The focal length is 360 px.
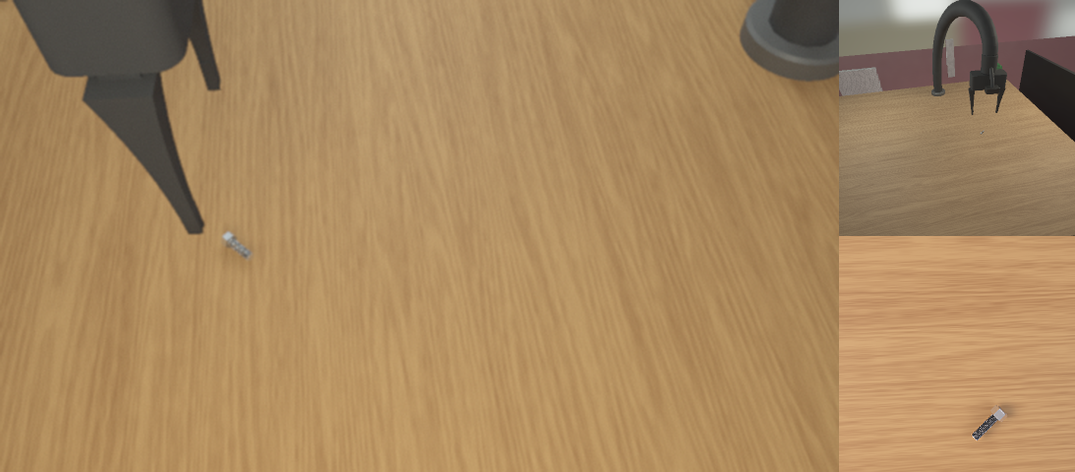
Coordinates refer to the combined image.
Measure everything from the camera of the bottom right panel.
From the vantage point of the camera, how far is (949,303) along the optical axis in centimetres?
23.5

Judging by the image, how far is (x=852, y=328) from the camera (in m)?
0.239

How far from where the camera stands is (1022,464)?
239 mm

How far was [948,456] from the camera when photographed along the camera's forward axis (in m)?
0.241

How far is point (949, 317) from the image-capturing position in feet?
0.771

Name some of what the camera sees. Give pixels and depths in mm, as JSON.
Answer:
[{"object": "bolt", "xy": [990, 421], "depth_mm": 231}]

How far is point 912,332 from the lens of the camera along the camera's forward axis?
237 mm

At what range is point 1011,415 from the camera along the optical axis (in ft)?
0.777

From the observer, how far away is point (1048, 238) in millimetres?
228
